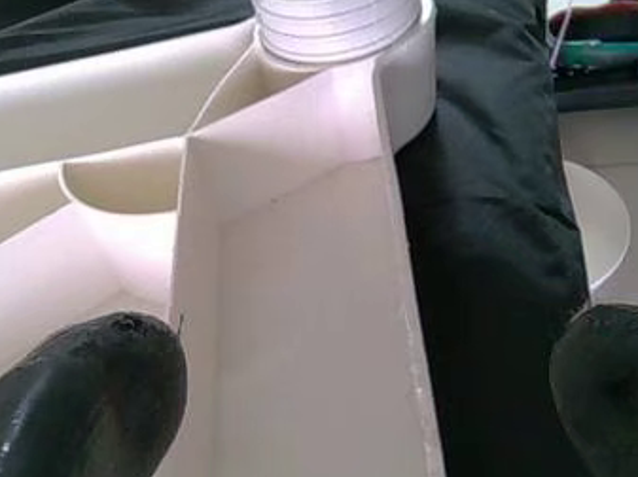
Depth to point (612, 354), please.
about 0.089 m
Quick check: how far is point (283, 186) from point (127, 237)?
about 0.050 m
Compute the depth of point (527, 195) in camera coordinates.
about 0.239 m
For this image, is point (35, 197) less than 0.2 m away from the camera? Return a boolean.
false
